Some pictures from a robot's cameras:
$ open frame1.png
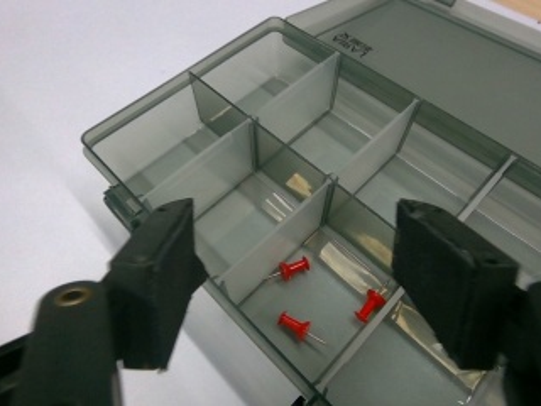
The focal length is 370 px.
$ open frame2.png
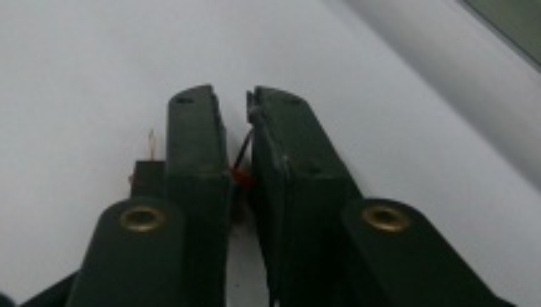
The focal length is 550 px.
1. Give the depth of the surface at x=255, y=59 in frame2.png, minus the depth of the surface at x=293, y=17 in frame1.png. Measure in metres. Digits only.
-0.130
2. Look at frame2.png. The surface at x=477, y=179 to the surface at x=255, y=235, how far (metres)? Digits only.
0.047
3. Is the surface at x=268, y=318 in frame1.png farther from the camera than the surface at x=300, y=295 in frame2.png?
Yep.
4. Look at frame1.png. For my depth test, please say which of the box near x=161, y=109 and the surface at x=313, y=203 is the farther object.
box near x=161, y=109
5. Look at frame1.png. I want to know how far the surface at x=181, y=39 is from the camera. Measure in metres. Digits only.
0.265
